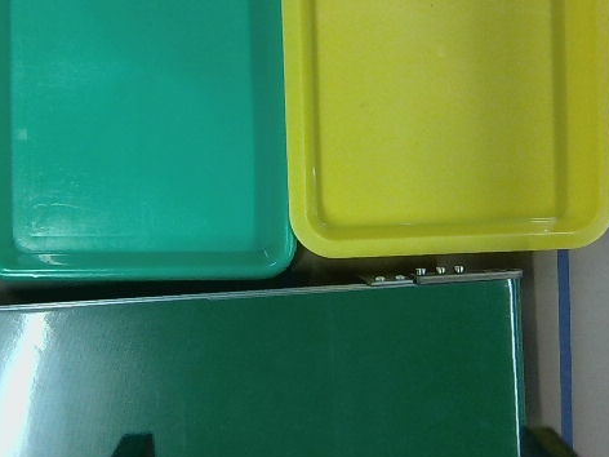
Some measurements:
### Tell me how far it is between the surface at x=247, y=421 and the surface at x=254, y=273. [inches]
It comes to 4.5 in.

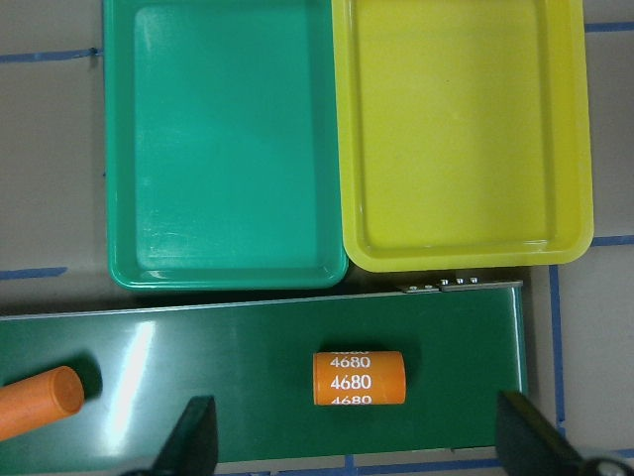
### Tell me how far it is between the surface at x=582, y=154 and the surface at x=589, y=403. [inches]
It comes to 11.0 in.

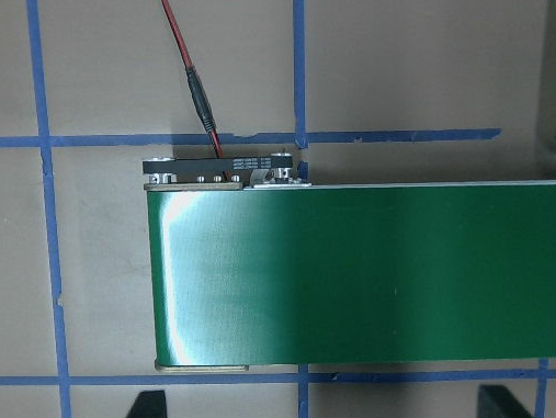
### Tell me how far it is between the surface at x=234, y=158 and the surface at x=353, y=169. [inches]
It comes to 4.6 in.

